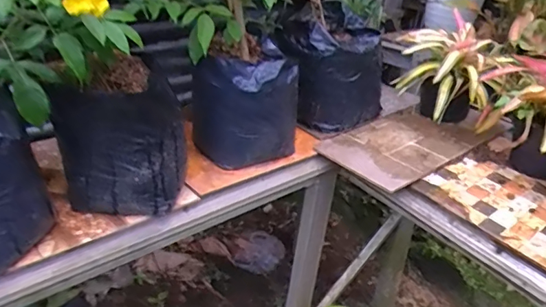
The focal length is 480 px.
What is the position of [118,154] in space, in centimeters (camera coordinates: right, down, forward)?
(-25.2, 0.1, 78.1)

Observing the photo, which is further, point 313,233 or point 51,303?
point 51,303

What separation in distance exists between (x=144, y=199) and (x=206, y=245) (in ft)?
3.807

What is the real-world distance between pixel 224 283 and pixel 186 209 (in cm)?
97.9

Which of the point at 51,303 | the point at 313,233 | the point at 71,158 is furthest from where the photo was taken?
the point at 51,303

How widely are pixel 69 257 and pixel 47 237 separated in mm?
54

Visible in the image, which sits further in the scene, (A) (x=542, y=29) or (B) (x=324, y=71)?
(A) (x=542, y=29)

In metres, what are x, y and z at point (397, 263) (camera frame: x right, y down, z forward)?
(0.449, 0.398, 1.730)

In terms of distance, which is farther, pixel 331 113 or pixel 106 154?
pixel 331 113

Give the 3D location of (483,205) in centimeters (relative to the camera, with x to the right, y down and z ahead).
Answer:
(42.5, 10.6, 96.7)

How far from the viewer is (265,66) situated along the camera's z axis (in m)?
0.929

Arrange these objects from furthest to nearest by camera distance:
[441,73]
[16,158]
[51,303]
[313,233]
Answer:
[51,303] > [313,233] > [441,73] > [16,158]

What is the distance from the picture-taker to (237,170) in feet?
3.284

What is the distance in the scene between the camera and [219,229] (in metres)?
2.023

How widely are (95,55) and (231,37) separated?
0.302 meters

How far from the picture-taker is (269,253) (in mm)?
1940

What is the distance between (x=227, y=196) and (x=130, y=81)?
0.952ft

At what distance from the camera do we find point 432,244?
1.922 metres

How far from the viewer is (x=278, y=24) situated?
1.171 meters

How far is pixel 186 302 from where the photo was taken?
5.506 ft

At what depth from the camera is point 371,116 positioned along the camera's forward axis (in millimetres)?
1272

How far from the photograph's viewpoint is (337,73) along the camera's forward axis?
1141 mm

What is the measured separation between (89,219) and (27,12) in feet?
1.158
